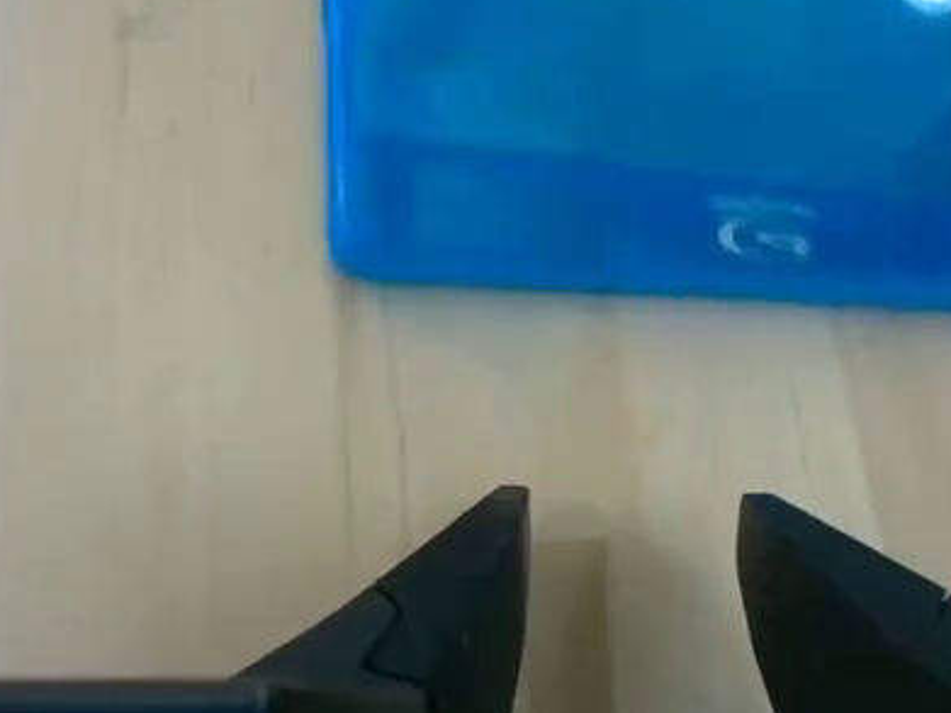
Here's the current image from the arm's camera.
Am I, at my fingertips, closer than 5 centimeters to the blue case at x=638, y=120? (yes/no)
No.

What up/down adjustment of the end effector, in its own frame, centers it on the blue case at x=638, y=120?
Up 5.3 centimeters.

